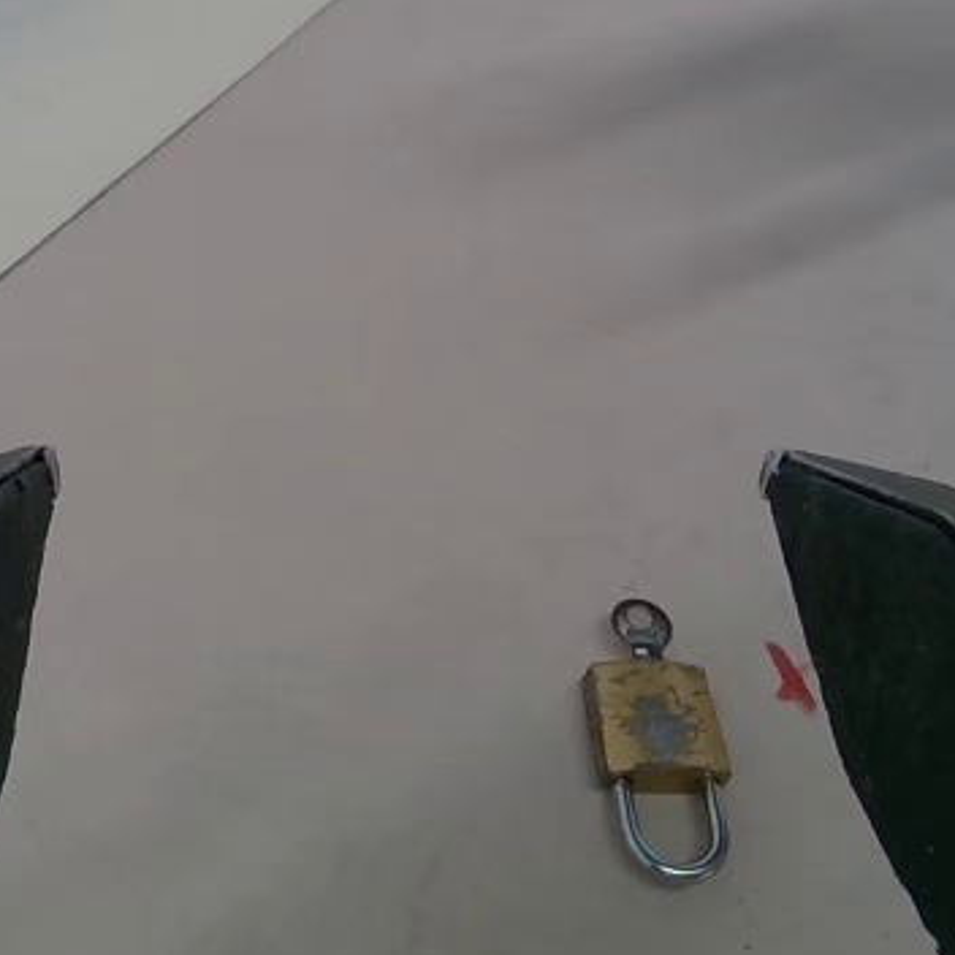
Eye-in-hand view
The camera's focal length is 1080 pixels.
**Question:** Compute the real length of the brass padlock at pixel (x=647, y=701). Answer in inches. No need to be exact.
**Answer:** 2 inches

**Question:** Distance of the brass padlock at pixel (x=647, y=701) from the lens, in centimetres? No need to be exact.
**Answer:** 20 centimetres

